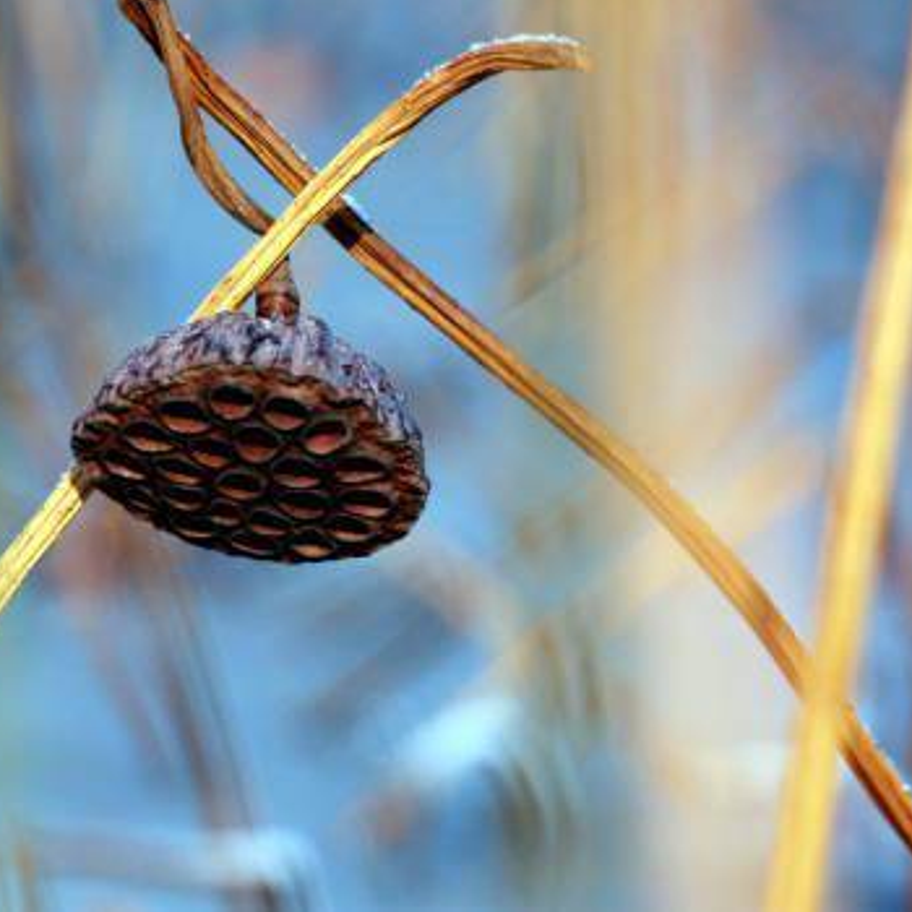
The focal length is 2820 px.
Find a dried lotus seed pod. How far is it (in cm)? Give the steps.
Pixel: (256, 441)
Edges: (87, 410), (423, 470)
Apparent size = sqrt((423 - 87)**2 + (470 - 410)**2) = 341 px
Real size ~ 9.5 cm
Distance from the camera = focal length * real size / apparent size = 2820 * 9.5 / 341 = 78.6 cm
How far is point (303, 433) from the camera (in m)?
0.777
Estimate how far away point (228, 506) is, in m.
0.829
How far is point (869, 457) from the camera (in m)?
0.612
